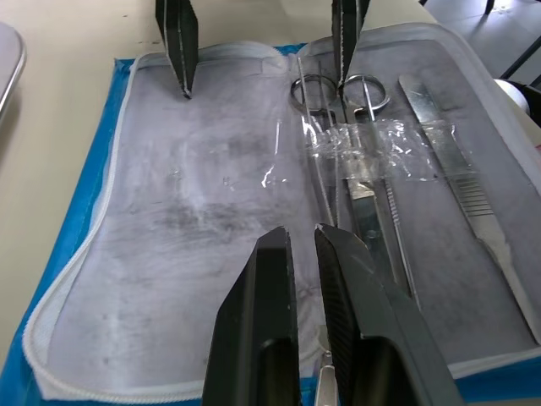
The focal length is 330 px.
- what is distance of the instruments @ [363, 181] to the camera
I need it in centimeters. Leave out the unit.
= 12.9
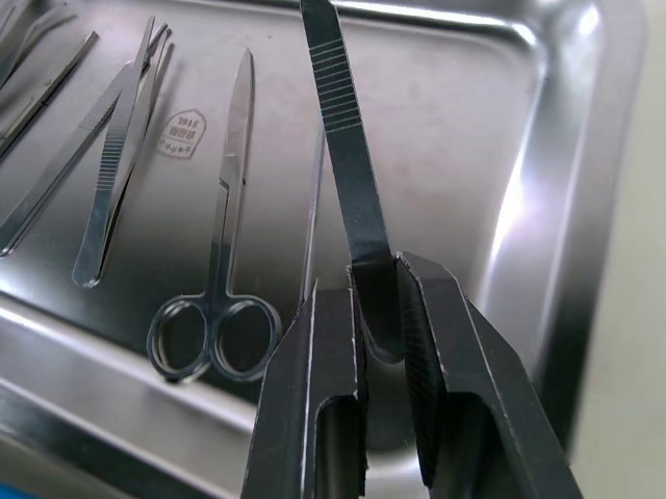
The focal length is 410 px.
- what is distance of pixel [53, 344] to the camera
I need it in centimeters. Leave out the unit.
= 14.7
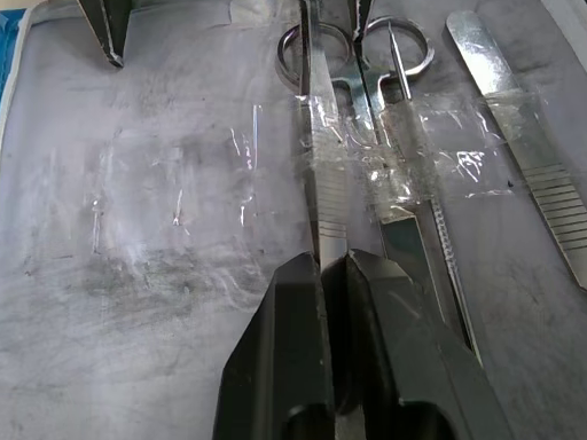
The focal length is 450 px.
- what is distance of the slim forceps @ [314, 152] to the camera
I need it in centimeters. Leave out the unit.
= 11.5
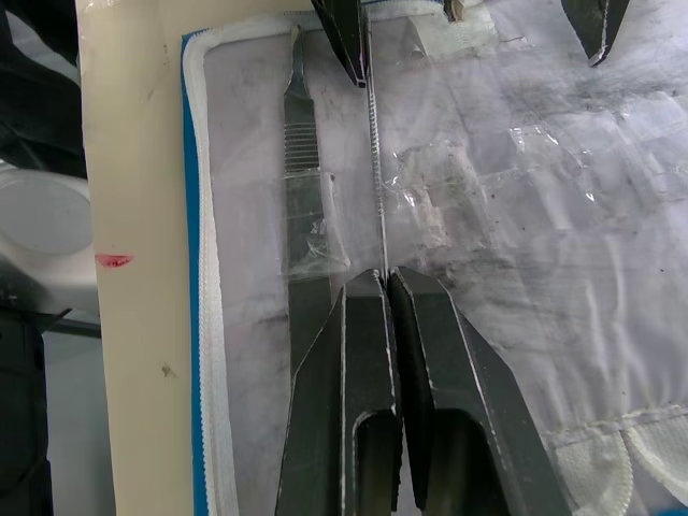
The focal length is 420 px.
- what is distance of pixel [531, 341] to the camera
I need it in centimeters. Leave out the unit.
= 9.8
